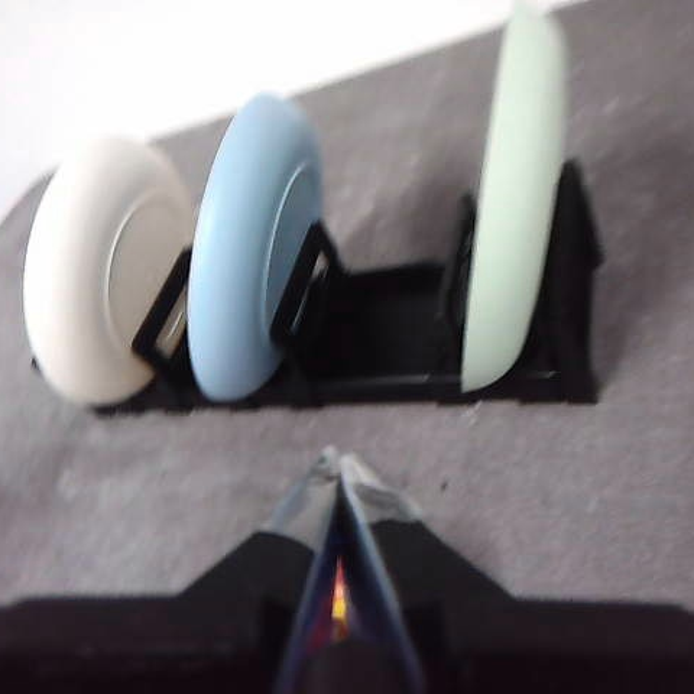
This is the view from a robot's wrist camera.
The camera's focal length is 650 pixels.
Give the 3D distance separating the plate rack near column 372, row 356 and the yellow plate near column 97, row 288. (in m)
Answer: Close to 0.187 m.
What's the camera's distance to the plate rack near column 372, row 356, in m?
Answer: Looks like 0.455 m.
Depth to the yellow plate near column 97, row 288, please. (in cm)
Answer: Approximately 42.1 cm.
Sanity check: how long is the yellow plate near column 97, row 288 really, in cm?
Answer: Approximately 18.1 cm.
